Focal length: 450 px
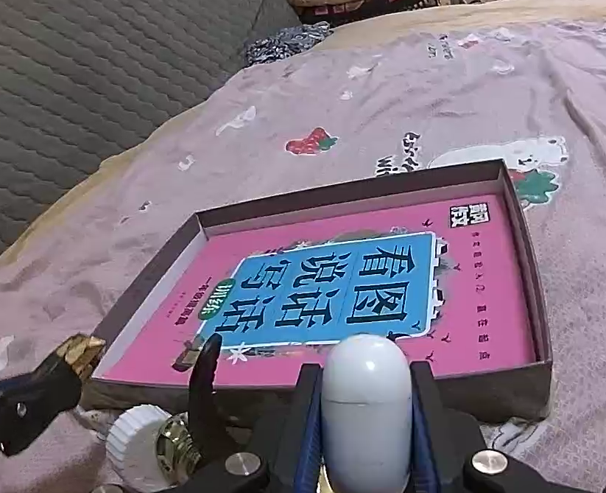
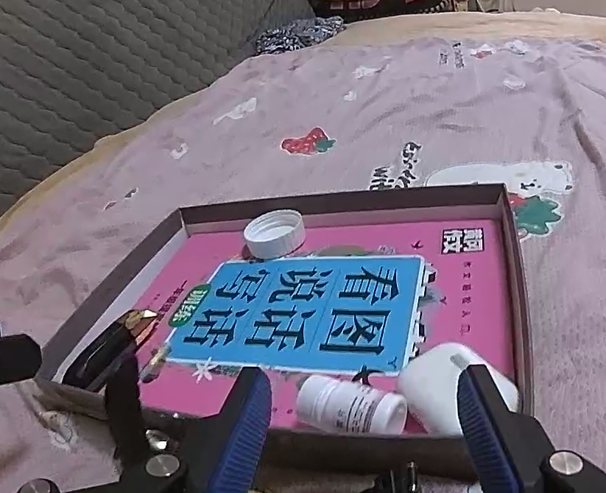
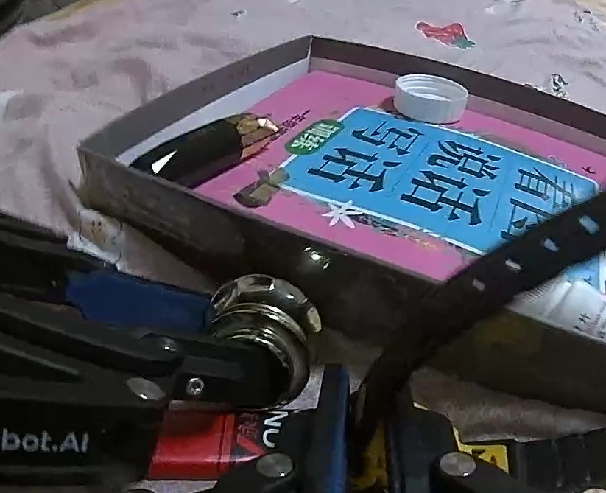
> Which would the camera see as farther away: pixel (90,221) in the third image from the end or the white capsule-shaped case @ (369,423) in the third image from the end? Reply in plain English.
Pixel (90,221) in the third image from the end is the farther one.
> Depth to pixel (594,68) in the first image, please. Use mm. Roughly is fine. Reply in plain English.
It's about 548mm away.
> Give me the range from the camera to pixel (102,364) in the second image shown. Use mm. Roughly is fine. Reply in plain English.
It's roughly 277mm from the lens.
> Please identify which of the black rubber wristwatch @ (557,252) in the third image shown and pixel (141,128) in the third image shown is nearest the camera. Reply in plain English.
The black rubber wristwatch @ (557,252) in the third image shown, by the look of it.
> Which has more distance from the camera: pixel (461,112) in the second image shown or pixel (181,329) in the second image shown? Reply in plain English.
That would be pixel (461,112) in the second image shown.
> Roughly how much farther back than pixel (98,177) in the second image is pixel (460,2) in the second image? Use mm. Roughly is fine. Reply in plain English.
Approximately 1388mm.
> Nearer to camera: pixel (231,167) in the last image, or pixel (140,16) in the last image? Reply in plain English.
Pixel (231,167) in the last image is nearer.
